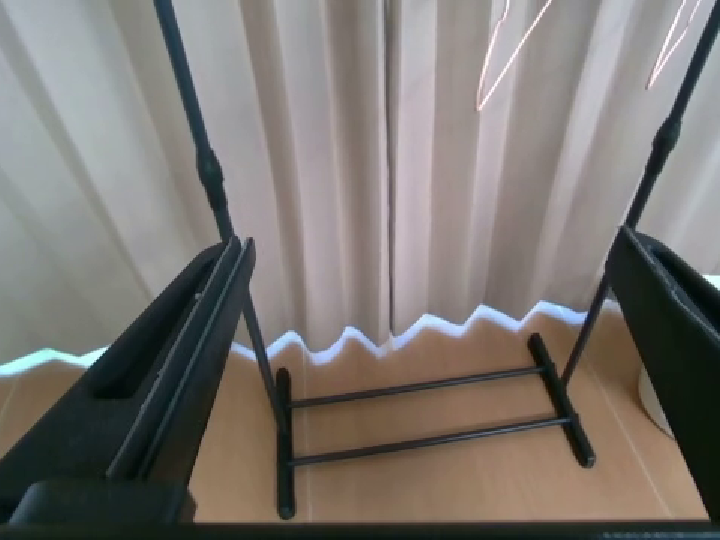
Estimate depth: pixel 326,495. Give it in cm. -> 120.1 centimeters
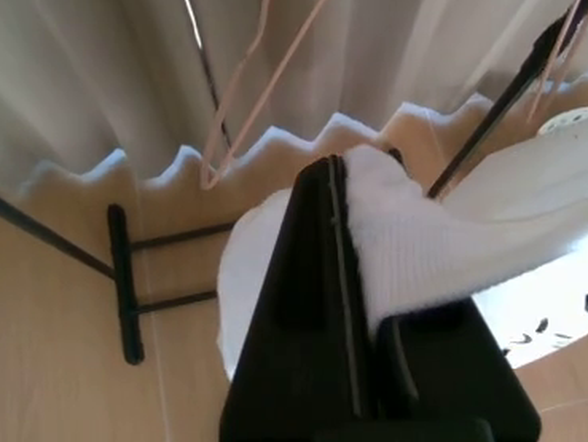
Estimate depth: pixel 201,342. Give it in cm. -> 129.6 centimeters
